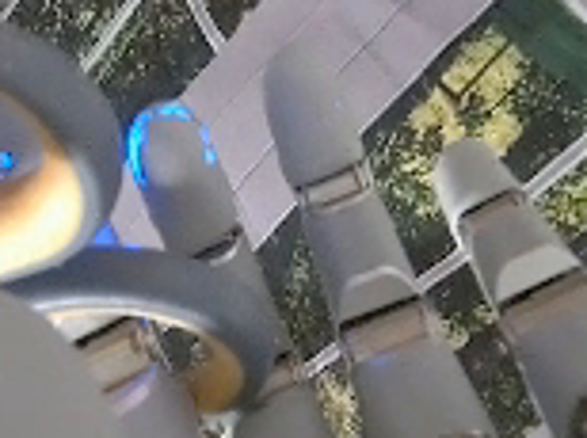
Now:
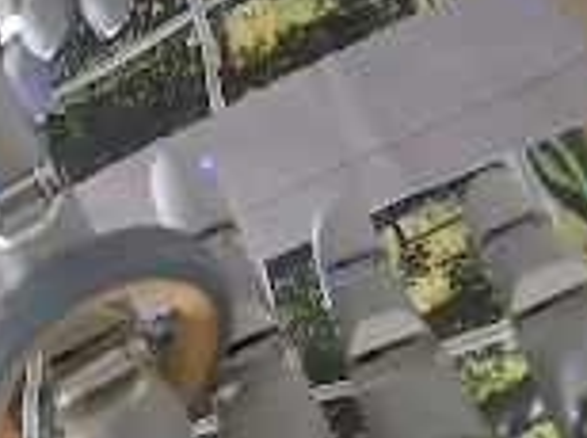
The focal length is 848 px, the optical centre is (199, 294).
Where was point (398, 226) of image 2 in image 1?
[444, 84]
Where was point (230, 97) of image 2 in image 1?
[228, 29]
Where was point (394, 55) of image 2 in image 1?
out of view
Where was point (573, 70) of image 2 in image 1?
out of view
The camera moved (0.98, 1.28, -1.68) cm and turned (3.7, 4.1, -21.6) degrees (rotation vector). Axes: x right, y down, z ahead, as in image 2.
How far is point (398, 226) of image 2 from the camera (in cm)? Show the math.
Match in image 1: (444, 84)
Lens distortion: small, but non-square pixels can throw off triangulation
Depth by eye ≈ 61.3 cm
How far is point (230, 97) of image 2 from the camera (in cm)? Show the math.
Match in image 1: (228, 29)
Lens distortion: small, but non-square pixels can throw off triangulation
Depth by eye ≈ 73.8 cm
